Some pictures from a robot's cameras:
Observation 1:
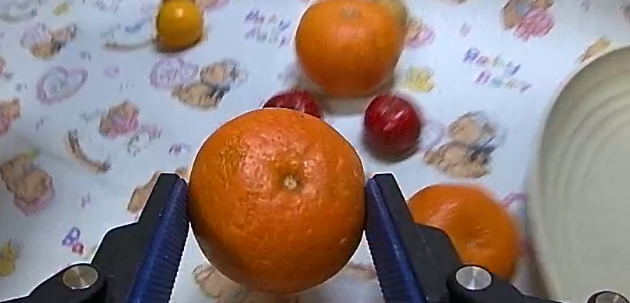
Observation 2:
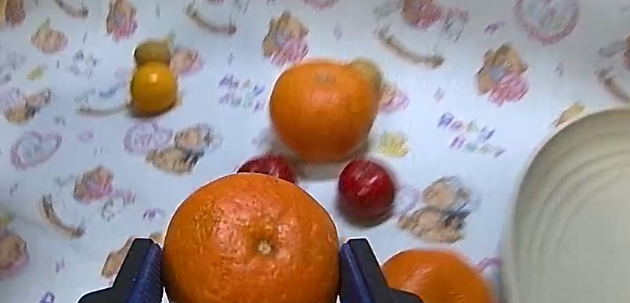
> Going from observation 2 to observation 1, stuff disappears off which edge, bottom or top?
top
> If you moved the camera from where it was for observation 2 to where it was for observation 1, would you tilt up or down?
down
